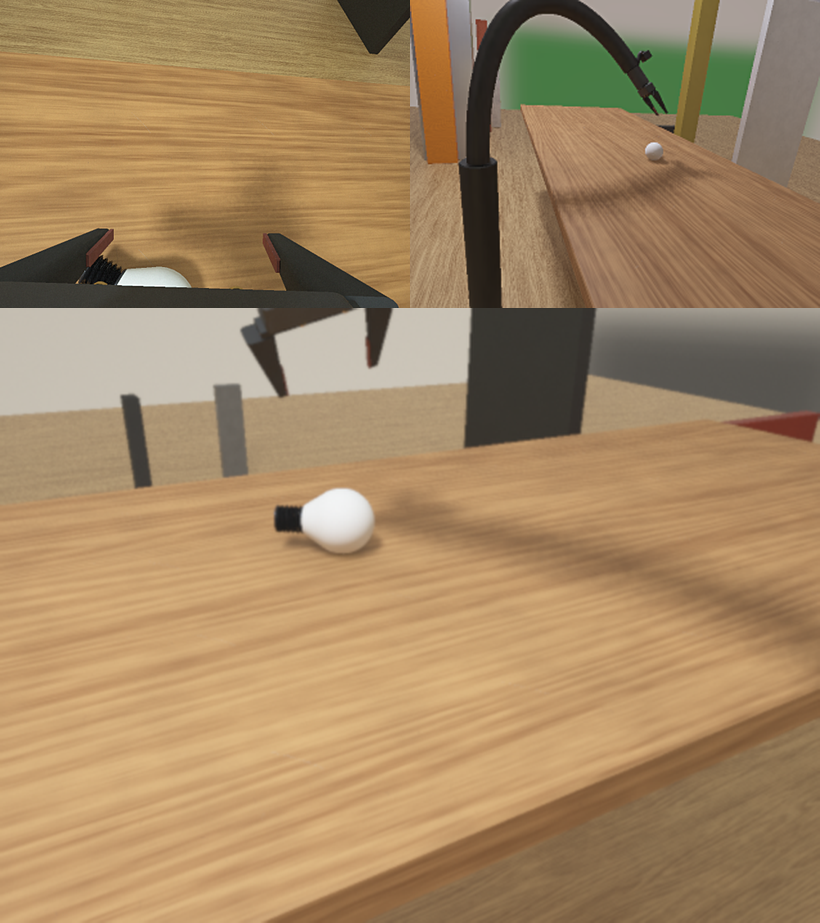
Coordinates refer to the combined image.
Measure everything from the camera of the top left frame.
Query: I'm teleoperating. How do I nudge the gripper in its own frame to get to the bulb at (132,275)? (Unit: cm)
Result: left: 5 cm, down: 5 cm and forward: 8 cm
